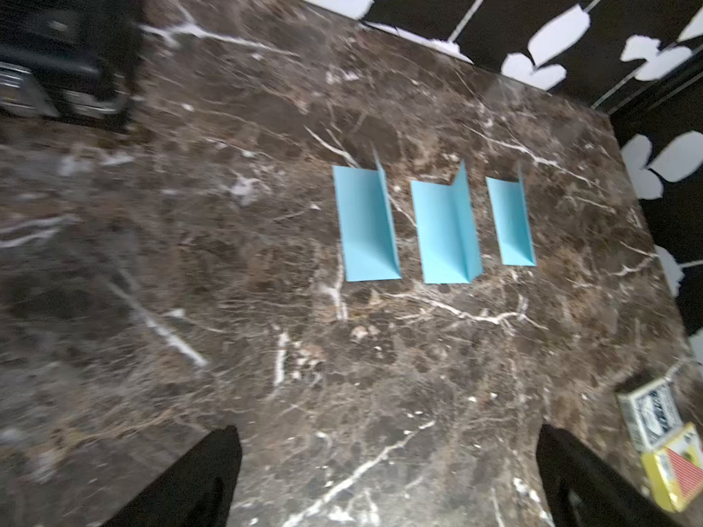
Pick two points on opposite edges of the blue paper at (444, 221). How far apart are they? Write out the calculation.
Real span ~ 11.8 cm
Endpoints: (438, 184), (454, 282)
Span in the image = sqrt((454 - 438)**2 + (282 - 184)**2) = 99 px
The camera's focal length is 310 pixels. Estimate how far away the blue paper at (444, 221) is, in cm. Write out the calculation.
Depth = focal length * real span / span in the image = 310 * 11.8 / 99 = 36.9 cm
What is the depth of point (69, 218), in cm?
21.8
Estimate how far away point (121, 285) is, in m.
0.220
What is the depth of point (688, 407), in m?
0.482
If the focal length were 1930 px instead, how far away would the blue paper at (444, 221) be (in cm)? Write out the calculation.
Depth = focal length * real span / span in the image = 1930 * 11.8 / 99 = 230.0 cm
